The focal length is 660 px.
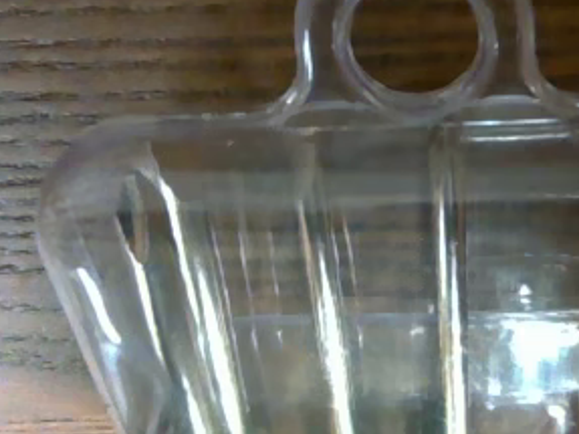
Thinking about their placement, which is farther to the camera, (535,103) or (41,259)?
(41,259)

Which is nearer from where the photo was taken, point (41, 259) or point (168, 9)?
point (168, 9)

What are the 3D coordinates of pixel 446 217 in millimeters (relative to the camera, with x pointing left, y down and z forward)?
(-19, 0, 76)

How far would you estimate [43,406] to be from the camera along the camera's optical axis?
4.36 inches

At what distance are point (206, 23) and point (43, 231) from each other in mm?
36

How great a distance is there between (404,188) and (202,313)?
0.102ft

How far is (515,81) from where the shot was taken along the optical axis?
6.8 cm

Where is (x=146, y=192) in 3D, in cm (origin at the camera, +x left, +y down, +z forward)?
(1.6, -0.3, 8.2)

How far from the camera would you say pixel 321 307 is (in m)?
0.085

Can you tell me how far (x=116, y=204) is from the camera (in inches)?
3.32

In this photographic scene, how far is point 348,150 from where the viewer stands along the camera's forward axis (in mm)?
74

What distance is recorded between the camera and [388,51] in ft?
0.232

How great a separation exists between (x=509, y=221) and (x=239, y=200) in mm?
32

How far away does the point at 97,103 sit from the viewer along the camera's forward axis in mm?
81

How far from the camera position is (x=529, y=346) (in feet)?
0.272

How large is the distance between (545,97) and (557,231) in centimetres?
1.7

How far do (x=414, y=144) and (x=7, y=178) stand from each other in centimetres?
5.1

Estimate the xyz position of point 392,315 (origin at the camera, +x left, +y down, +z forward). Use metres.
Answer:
(-0.013, 0.013, 0.084)

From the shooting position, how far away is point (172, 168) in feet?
0.263

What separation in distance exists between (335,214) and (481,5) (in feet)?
0.096
